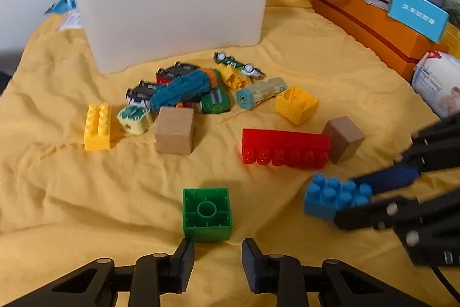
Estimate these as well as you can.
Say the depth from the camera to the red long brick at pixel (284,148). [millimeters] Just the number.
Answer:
198
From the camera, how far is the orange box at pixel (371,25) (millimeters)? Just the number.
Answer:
320
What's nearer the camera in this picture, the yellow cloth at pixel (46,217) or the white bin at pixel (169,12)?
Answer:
yellow cloth
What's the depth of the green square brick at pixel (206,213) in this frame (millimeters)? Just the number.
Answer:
154
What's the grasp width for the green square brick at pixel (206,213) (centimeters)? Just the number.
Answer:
2.8
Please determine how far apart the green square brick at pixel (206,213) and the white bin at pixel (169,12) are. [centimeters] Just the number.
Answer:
24.7
